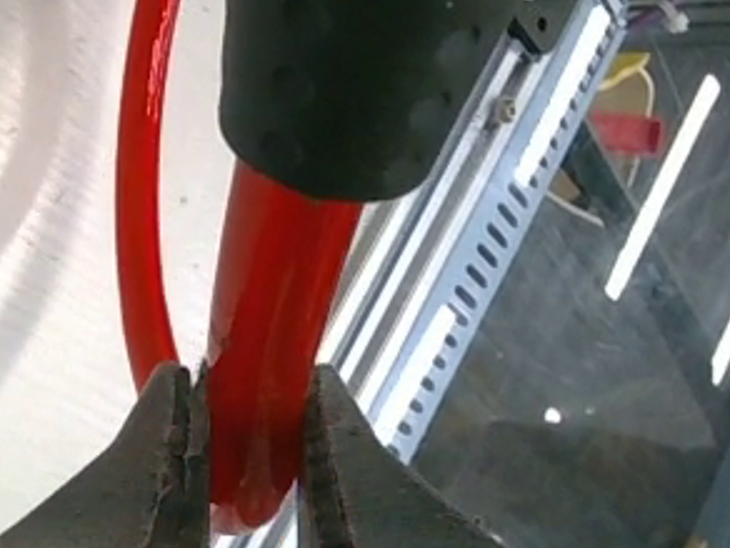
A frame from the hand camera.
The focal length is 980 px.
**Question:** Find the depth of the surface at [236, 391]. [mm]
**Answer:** That's 120 millimetres.

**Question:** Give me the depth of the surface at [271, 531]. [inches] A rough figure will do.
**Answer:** 15 inches or so.

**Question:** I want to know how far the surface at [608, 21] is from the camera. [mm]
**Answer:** Approximately 482 millimetres.

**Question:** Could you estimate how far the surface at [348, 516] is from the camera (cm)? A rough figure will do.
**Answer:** Roughly 9 centimetres.

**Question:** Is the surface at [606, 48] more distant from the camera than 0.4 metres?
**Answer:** yep

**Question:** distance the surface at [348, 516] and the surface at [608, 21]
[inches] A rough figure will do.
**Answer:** Approximately 17 inches.

